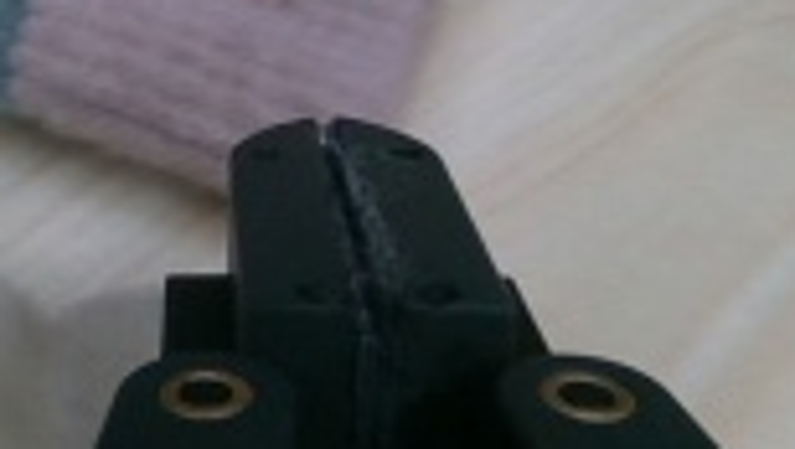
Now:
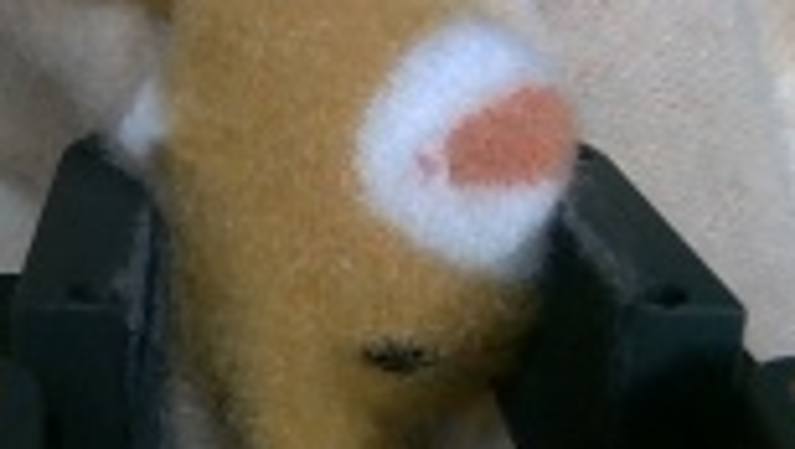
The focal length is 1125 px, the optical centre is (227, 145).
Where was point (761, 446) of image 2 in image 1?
on the gripper
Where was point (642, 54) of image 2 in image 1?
out of view
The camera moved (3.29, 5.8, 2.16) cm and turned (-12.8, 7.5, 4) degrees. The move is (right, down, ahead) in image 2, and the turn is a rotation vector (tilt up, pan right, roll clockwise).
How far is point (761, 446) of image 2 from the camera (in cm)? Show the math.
Match in image 1: it moves with the camera, so can't triangulate
Depth by eye ≈ 6.7 cm
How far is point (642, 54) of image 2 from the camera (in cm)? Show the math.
Match in image 1: out of view, so can't triangulate
Depth by eye ≈ 10.4 cm
